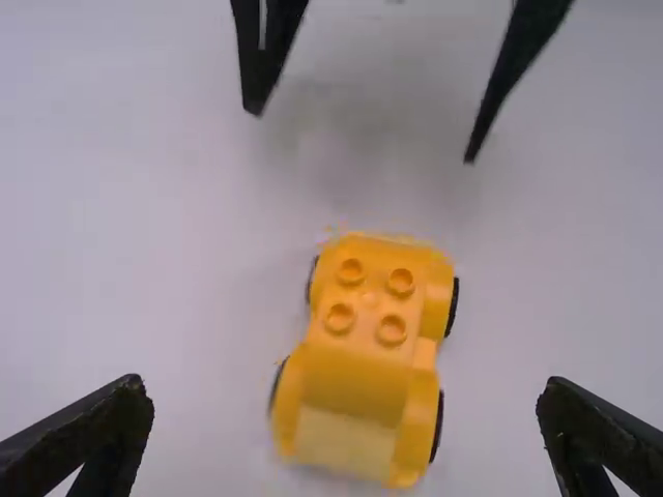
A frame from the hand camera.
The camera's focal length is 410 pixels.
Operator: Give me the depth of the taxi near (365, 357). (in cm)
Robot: 12.8 cm.
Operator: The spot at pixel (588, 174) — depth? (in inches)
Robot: Approximately 8.8 in.
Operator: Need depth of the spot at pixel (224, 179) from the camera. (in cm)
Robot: Looks like 23.4 cm.
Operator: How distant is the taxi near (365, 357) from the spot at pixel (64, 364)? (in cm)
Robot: Around 14.5 cm.
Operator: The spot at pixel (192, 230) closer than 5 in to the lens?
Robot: no
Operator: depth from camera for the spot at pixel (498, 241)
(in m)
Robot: 0.204 m, roughly.
